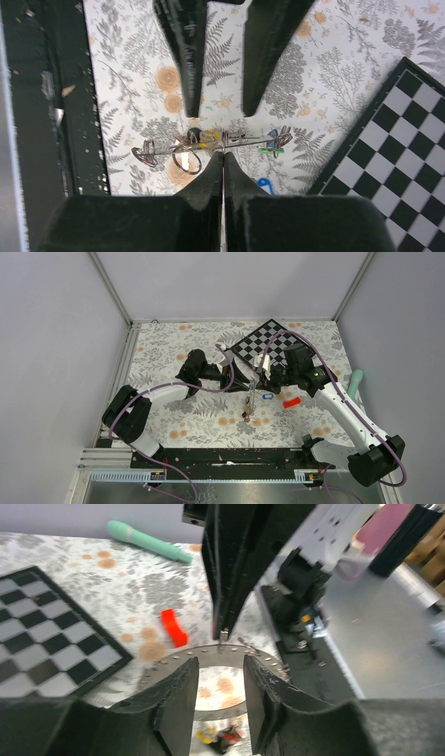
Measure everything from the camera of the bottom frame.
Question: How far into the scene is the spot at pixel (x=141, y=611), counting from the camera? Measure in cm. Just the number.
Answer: 45.3

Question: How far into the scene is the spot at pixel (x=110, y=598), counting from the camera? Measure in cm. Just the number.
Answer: 46.0

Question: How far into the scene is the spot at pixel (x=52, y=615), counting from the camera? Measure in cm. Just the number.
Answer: 38.6

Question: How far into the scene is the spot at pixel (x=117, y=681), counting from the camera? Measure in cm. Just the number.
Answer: 35.3

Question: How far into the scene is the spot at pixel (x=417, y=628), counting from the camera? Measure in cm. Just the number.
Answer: 56.7

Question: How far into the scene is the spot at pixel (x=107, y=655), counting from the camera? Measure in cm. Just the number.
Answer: 35.5

